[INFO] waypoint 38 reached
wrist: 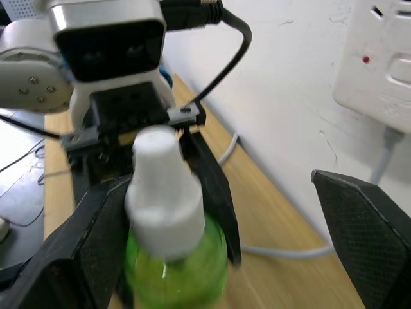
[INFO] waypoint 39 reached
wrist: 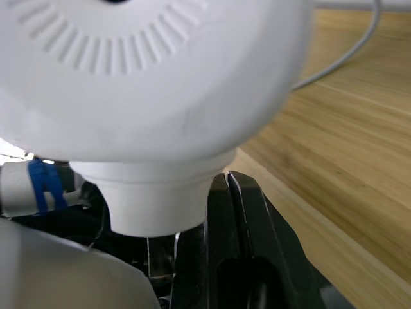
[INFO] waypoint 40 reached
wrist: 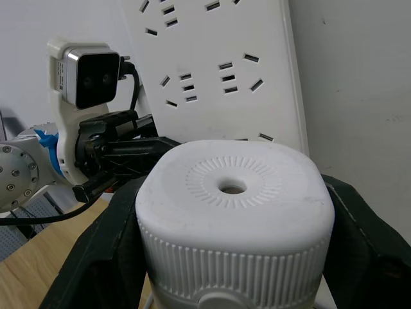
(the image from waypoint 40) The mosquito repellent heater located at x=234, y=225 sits 6.0 centimetres from the camera.
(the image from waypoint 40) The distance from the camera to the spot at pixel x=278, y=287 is 6.1 centimetres.
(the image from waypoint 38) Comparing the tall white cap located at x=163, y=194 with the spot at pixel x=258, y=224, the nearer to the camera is the tall white cap located at x=163, y=194.
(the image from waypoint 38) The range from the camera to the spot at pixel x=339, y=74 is 18.5 centimetres.
